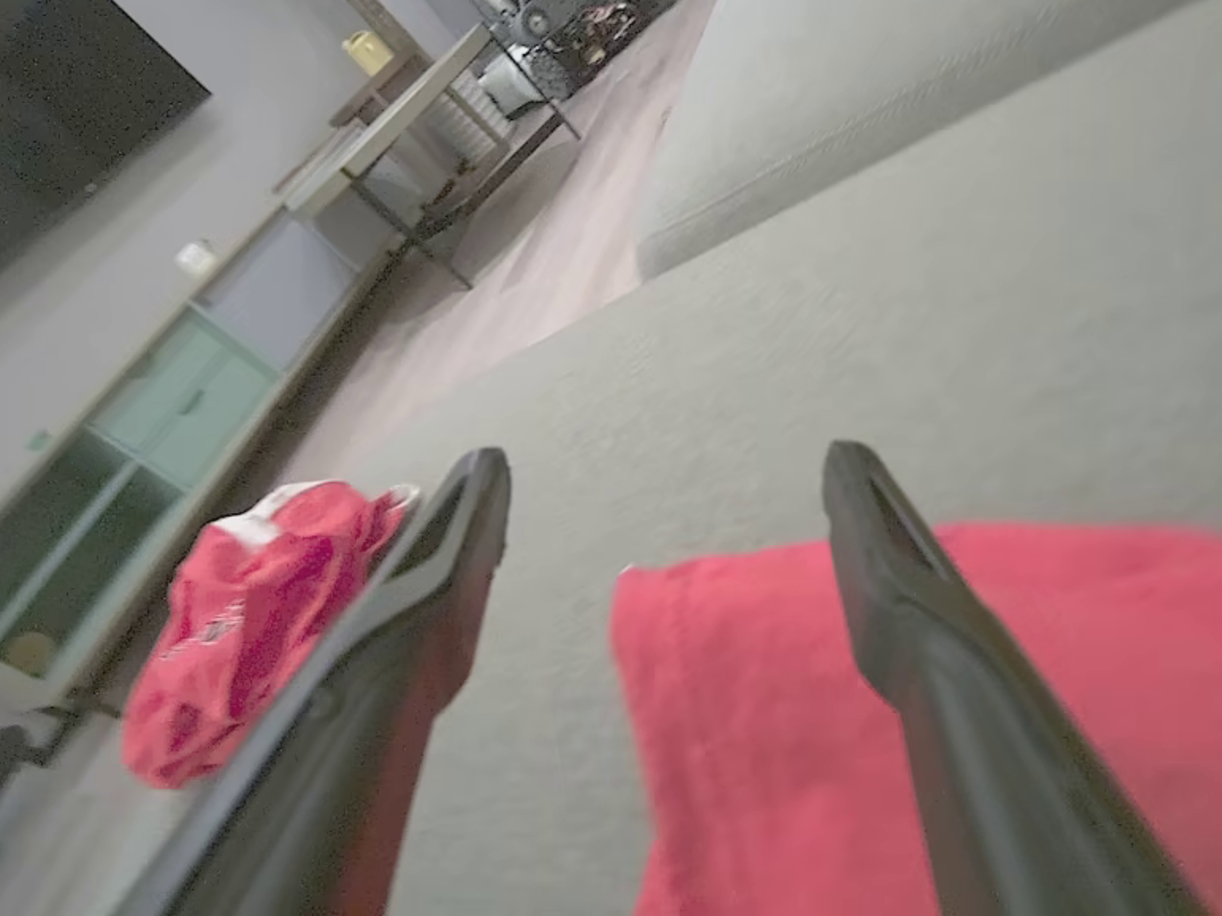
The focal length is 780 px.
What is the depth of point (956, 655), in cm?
7.3
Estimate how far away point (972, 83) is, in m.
0.470
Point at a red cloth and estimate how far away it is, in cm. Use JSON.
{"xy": [255, 601], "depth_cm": 39.0}
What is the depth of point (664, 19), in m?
2.980
